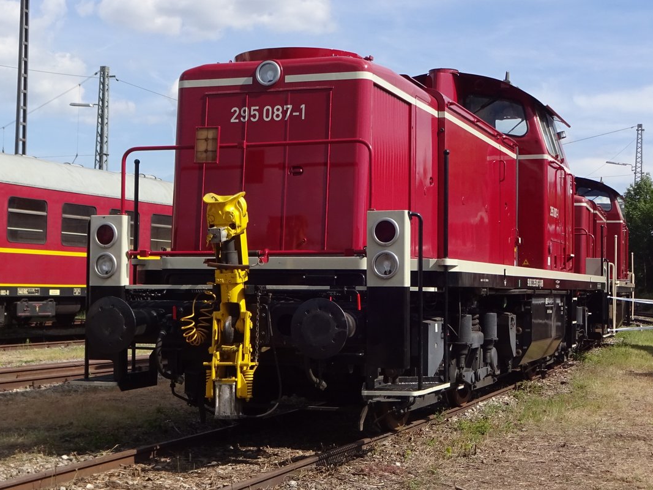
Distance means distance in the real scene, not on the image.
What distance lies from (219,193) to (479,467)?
10.4 feet

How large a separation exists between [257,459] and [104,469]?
1.19m

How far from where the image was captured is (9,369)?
11.2 m

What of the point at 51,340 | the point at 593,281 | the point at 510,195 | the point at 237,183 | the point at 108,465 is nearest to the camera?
the point at 108,465

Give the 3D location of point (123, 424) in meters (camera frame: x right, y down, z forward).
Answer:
(-1.95, 1.73, 7.40)

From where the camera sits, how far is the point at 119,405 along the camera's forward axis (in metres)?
8.40

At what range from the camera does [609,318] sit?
51.3ft

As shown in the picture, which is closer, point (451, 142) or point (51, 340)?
point (451, 142)

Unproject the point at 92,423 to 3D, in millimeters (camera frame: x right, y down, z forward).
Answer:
(-2251, 1718, 7396)

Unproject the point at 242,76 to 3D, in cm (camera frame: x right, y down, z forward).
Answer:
(-75, -150, 683)

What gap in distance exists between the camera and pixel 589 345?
52.9ft

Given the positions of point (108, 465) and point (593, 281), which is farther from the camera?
point (593, 281)

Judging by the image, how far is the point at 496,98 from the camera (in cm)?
985

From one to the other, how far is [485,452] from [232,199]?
10.0ft

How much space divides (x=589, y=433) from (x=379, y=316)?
3.01 meters

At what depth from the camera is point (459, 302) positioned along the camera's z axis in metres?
7.25

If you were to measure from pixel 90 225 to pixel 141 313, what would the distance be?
3.65 feet

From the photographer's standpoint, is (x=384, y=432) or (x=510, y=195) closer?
(x=384, y=432)

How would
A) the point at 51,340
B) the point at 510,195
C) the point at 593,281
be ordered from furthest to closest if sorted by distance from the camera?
the point at 51,340, the point at 593,281, the point at 510,195

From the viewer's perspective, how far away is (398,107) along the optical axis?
6951 millimetres

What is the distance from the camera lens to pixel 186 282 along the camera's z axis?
21.8 ft

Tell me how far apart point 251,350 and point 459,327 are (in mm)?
2345

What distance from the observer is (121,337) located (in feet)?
19.5
